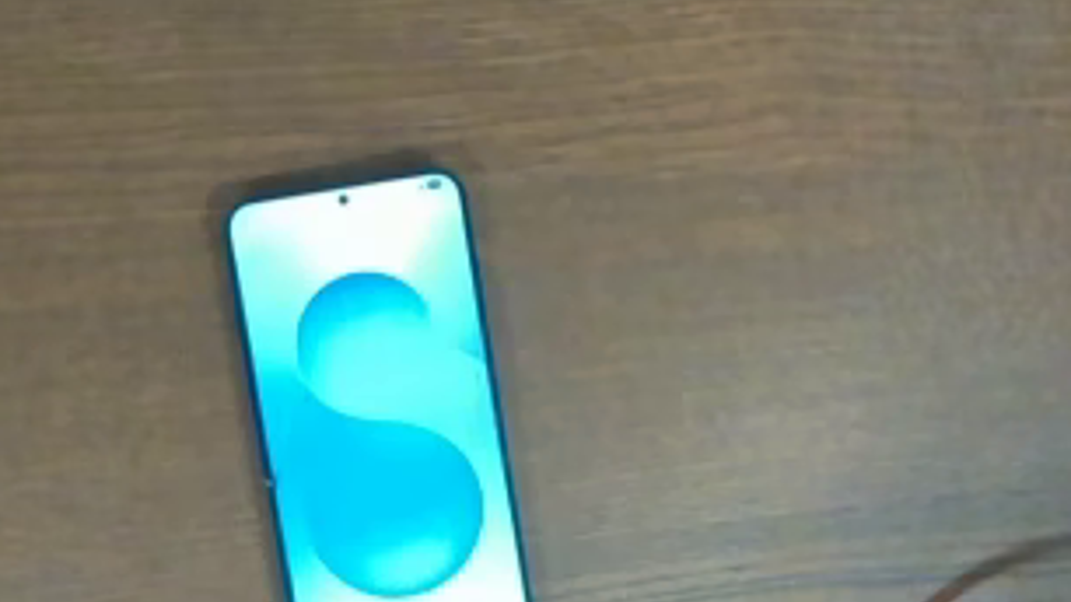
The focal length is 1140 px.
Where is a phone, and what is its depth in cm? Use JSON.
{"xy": [351, 253], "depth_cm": 35.3}
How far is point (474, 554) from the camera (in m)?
0.360
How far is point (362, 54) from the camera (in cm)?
36.1
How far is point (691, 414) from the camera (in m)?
0.375
